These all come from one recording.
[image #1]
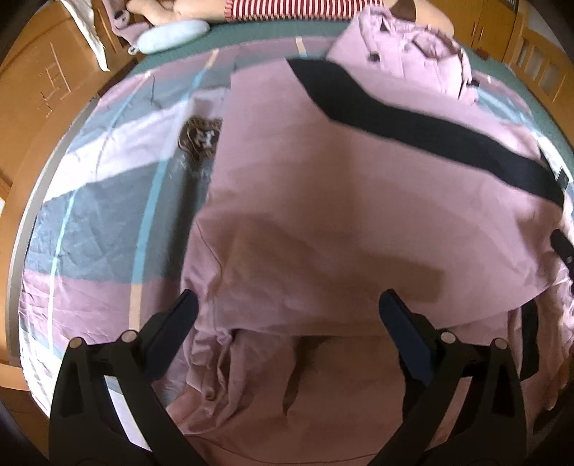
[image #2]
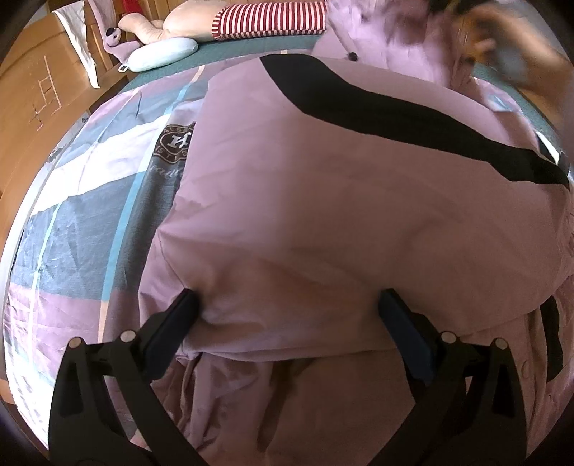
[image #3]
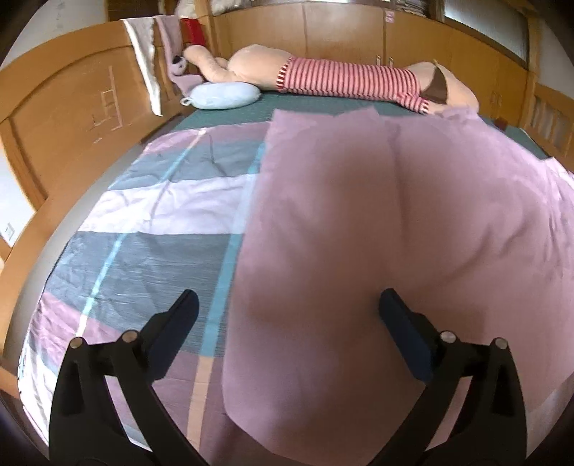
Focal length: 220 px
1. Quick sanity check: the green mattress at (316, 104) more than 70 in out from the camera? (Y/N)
N.
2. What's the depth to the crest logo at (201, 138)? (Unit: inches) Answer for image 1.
10.1
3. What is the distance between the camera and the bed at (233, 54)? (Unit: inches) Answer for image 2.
19.0
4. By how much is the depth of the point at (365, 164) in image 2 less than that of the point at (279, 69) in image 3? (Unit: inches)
22.8
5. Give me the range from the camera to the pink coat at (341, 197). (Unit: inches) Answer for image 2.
4.3
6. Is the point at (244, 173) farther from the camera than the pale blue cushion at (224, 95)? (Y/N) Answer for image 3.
N.
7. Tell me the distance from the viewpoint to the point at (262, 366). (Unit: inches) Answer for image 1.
4.5
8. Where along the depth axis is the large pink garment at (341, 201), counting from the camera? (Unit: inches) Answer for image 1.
4.9
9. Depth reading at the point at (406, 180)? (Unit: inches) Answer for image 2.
4.3
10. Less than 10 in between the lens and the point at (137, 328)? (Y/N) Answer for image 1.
Y.
